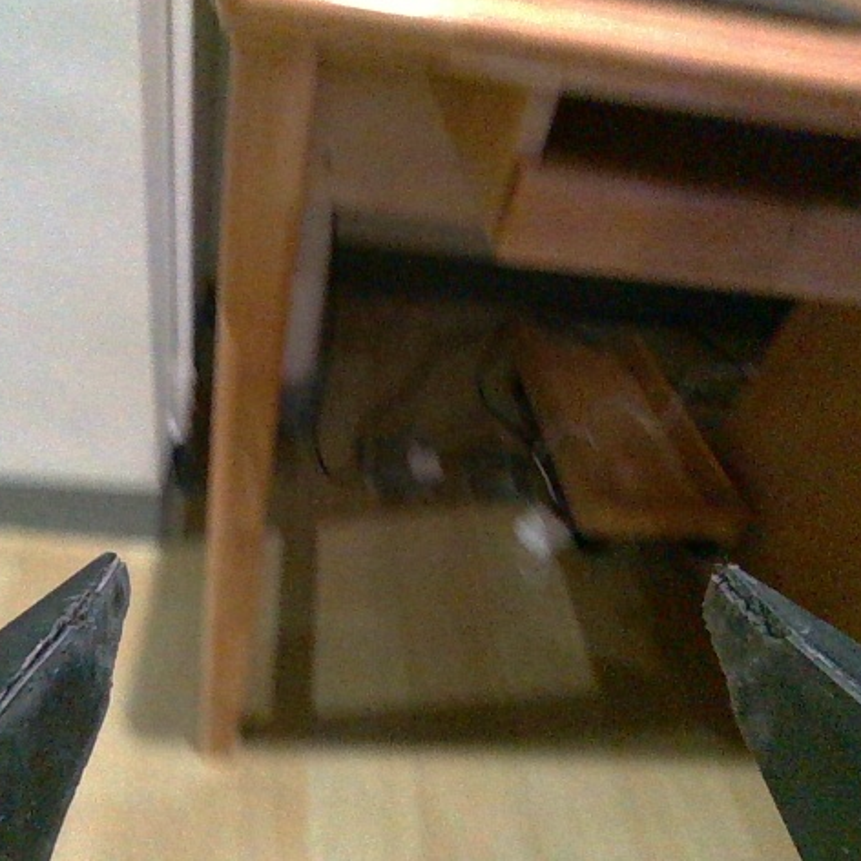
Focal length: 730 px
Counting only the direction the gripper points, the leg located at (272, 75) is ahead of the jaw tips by 10.6 in.
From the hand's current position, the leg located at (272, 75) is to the left.
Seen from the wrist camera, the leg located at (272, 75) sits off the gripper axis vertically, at 1.8 in up.
